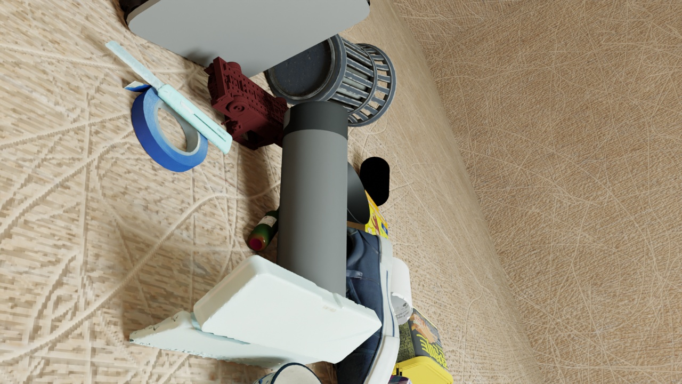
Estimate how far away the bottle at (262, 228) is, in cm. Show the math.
Edges: (278, 209), (249, 247)
True size parallel to the image plane ≈ 6.0 cm
Size in the image = sqrt((278 - 249)^2 + (247 - 209)^2) = 48 px
Focal length ≈ 490 px
Distance from the camera = focal length * true size / size in the image = 490 * 6.0 / 48 = 61.2 cm
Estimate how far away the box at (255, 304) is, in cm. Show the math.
Edges: (131, 340), (380, 321)
True size parallel to the image plane ≈ 21.7 cm
Size in the image = sqrt((380 - 131)^2 + (340 - 321)^2) = 250 px
Distance from the camera = focal length * true size / size in the image = 490 * 21.7 / 250 = 42.5 cm
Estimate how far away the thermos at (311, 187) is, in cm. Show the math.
Edges: (315, 101), (311, 282)
True size parallel to the image plane ≈ 21.9 cm
Size in the image = sqrt((315 - 311)^2 + (282 - 101)^2) = 181 px
Distance from the camera = focal length * true size / size in the image = 490 * 21.9 / 181 = 59.3 cm
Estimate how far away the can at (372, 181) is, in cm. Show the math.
Edges: (377, 156), (377, 205)
True size parallel to the image plane ≈ 10.0 cm
Size in the image = 205 - 156 = 49 px
Distance from the camera = focal length * true size / size in the image = 490 * 10.0 / 49 = 100.0 cm
